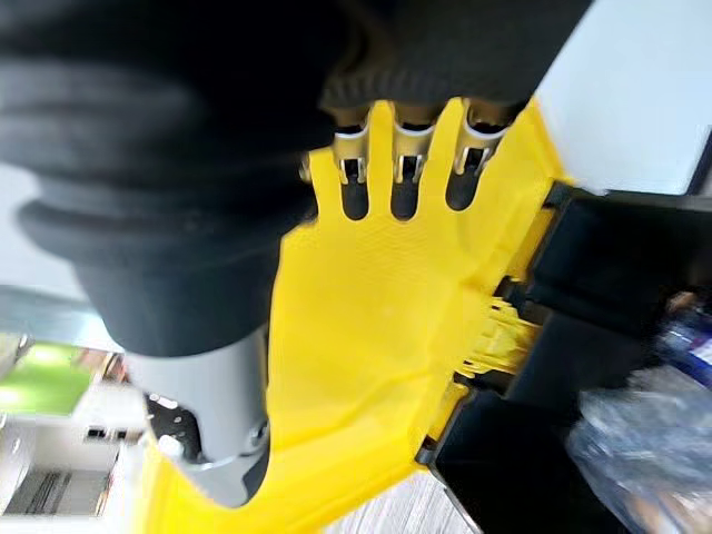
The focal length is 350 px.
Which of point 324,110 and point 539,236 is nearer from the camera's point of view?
point 324,110

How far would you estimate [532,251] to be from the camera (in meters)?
0.36

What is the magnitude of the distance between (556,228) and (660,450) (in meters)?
0.24

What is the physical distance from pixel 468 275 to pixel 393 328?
9.5 cm

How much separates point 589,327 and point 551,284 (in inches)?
2.73

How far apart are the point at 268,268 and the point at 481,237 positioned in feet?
0.99

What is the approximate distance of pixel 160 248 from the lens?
5.4cm

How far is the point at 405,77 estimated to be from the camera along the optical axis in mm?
64

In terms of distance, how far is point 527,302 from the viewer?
0.37 metres

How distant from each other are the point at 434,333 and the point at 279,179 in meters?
0.31

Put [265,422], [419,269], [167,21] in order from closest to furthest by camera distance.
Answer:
[167,21] < [265,422] < [419,269]

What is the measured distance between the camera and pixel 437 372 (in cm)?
35.5

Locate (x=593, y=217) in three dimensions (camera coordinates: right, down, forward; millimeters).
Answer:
(257, -67, 357)

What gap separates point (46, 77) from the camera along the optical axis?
0.04 m

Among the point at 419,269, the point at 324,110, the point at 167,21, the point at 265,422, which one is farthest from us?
the point at 419,269

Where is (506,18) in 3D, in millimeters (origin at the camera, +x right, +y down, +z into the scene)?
(24, -39, 51)

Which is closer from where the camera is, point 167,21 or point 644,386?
point 167,21

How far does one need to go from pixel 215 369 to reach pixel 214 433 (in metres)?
0.02

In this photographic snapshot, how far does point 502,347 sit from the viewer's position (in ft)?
1.17

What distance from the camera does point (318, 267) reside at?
0.834ft

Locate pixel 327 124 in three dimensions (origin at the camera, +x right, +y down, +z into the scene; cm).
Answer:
(-0.3, -3.0, 6.6)

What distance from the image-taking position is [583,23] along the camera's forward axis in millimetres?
343

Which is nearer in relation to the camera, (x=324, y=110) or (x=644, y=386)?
(x=324, y=110)
